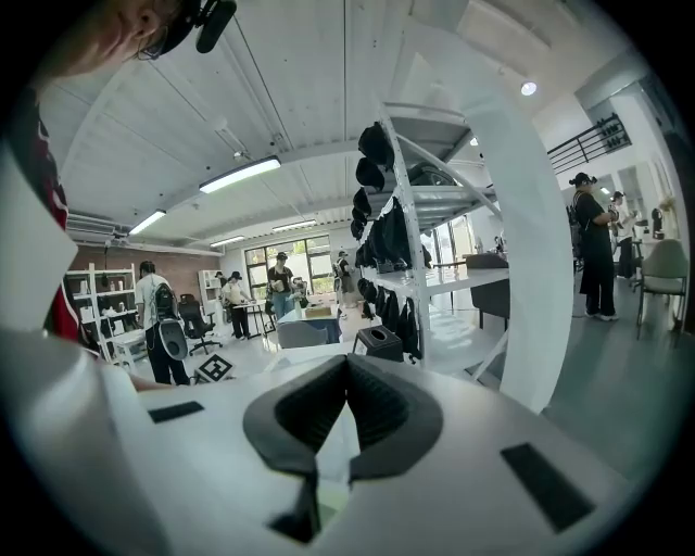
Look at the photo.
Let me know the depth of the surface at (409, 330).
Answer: 0.60 meters
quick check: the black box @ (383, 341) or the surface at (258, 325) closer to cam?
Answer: The black box @ (383, 341)
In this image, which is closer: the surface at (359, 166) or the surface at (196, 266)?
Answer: The surface at (359, 166)
